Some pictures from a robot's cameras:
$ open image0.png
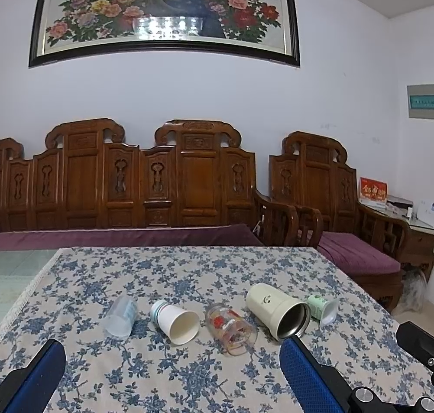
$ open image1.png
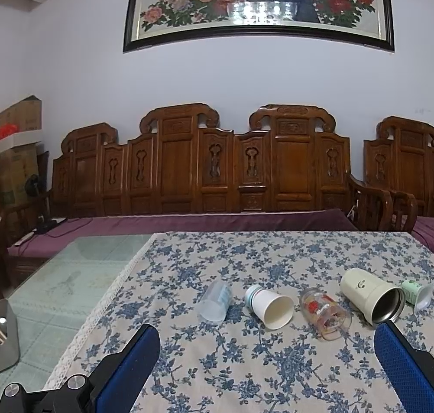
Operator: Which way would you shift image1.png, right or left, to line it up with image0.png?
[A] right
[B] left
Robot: [B] left
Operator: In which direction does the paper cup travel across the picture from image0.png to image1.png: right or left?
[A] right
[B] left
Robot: [A] right
